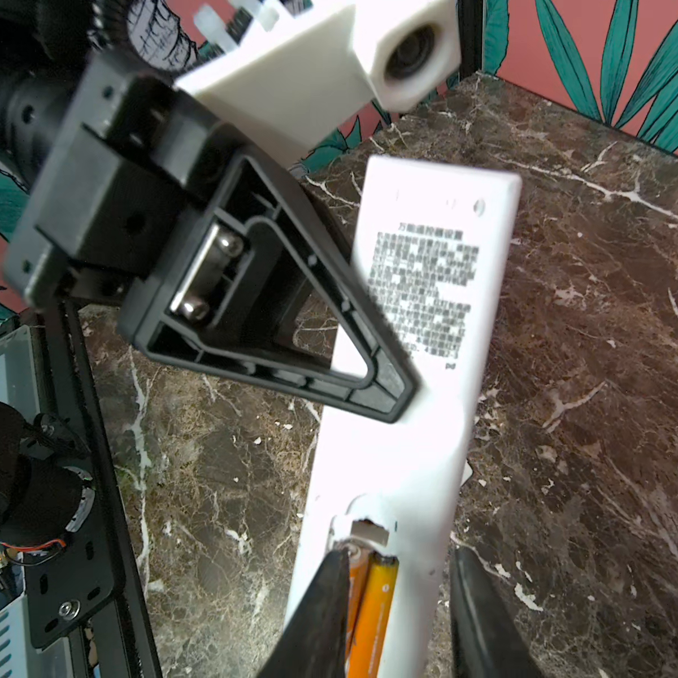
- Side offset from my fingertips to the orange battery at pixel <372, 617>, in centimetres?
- 0.6 centimeters to the left
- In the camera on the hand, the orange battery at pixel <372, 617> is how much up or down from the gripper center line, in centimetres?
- 2.8 centimeters down
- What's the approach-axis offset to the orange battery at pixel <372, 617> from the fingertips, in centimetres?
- 0.5 centimeters
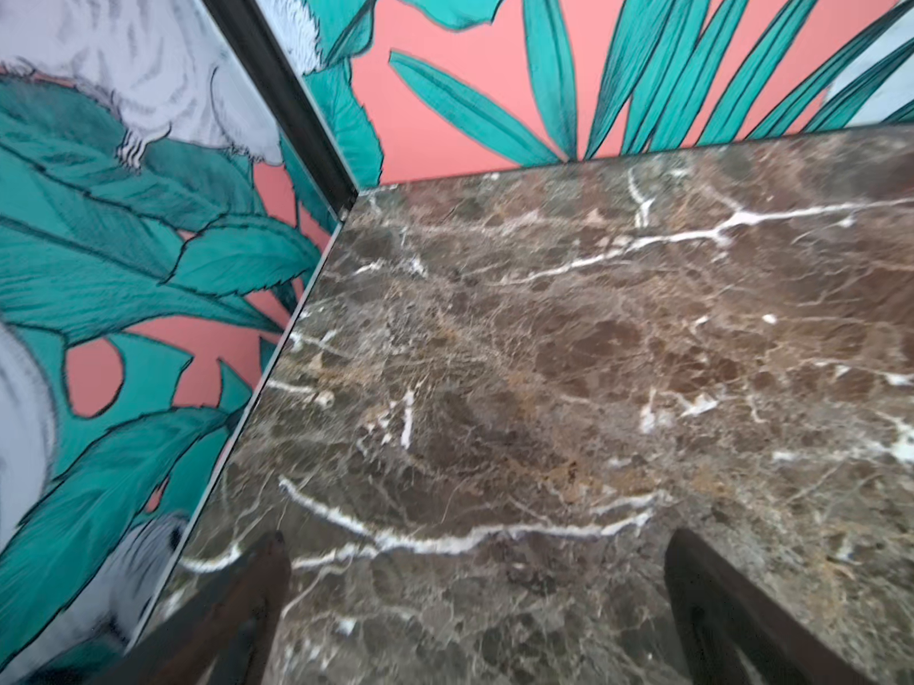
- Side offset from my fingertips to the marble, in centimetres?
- 15.4 centimeters to the right
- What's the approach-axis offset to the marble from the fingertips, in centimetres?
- 14.2 centimeters
